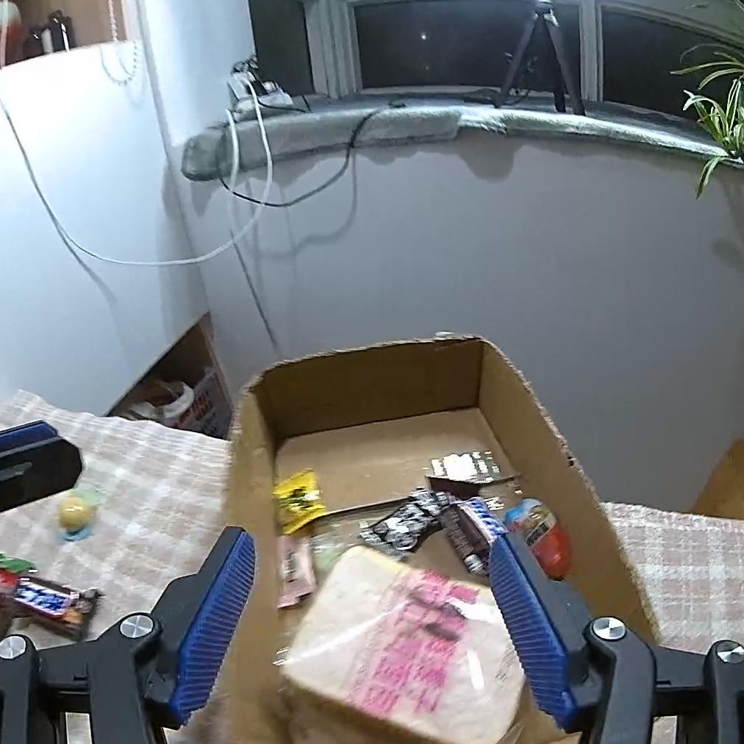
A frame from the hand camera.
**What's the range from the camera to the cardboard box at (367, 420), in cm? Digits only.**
32.8

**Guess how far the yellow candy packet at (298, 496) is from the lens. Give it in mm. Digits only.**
268

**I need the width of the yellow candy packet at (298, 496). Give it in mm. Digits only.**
27

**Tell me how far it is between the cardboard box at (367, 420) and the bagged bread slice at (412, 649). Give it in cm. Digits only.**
18.5

